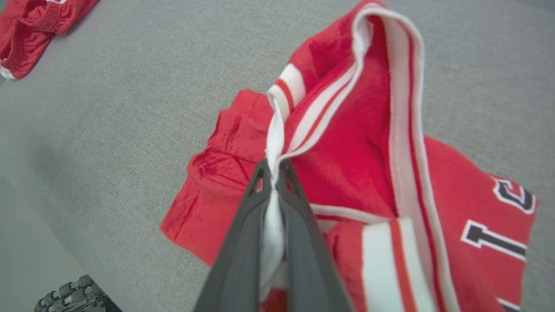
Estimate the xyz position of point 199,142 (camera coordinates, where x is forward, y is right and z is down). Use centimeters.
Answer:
(20.6, -7.5, -1.1)

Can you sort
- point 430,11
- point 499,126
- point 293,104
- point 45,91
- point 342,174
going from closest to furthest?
point 293,104, point 342,174, point 499,126, point 430,11, point 45,91

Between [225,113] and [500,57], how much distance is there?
26.0 centimetres

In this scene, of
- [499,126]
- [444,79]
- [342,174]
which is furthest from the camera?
[444,79]

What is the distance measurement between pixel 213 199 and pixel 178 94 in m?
0.127

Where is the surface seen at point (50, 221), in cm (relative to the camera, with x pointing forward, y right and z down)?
(23.9, -27.1, 8.2)

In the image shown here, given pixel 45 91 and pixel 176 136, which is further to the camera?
pixel 45 91

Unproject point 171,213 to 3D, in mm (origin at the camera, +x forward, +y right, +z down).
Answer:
(185, -93, 53)

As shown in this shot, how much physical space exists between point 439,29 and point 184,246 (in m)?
0.319

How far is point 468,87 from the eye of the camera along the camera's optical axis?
7.00 inches

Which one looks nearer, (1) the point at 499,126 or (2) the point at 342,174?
(2) the point at 342,174

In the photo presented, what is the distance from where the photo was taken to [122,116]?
9.34 inches

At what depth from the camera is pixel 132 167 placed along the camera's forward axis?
0.217 m

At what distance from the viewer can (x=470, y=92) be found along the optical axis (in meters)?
0.176

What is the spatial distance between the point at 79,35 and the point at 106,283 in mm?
360

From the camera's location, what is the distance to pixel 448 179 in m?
0.136

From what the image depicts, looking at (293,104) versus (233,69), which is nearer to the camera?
(293,104)

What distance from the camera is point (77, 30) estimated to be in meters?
0.320

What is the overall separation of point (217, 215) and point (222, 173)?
0.035 metres

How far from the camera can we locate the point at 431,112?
175mm

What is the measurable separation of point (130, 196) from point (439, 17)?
369mm

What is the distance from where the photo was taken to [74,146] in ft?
0.806

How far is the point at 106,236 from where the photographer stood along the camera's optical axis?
0.210 m
